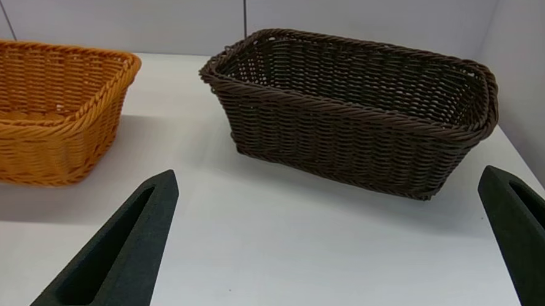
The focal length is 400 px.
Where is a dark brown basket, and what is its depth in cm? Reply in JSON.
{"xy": [351, 128], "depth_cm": 36.3}
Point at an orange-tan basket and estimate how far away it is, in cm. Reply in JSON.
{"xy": [8, 145], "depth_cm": 36.6}
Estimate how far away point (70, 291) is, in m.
0.079
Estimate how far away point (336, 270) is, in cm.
33.3
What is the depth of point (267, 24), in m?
0.663
